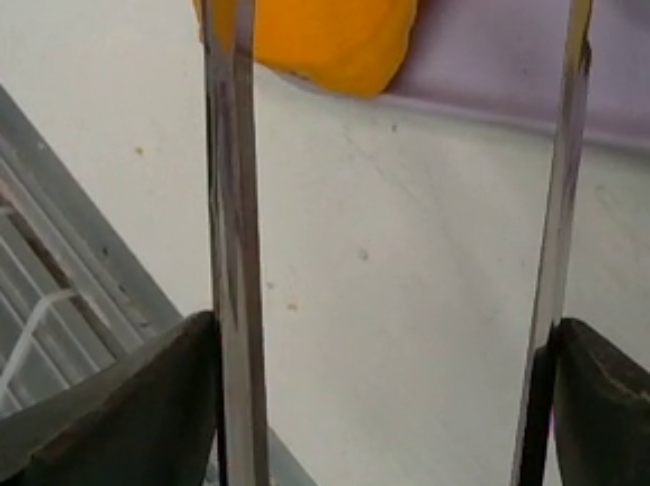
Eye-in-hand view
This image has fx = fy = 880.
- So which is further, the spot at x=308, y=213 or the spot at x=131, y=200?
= spot at x=131, y=200
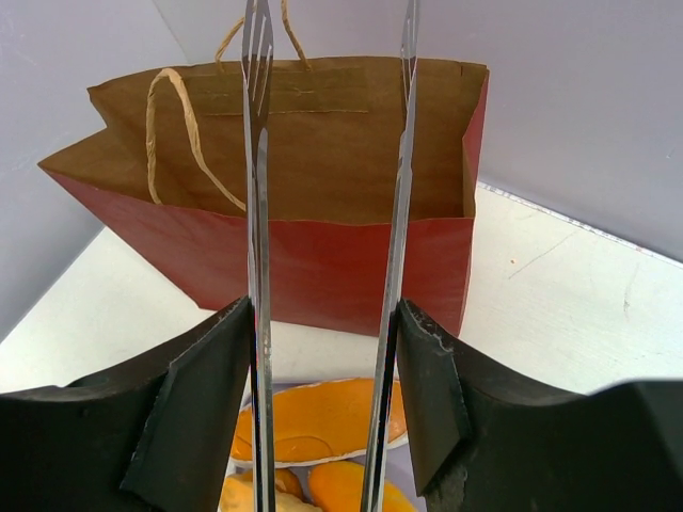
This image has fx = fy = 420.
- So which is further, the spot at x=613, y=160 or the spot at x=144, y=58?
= spot at x=144, y=58
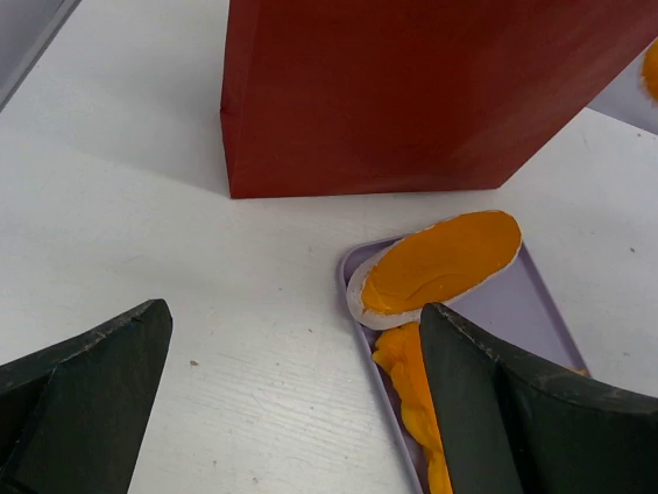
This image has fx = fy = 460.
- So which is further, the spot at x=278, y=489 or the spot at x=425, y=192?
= spot at x=425, y=192
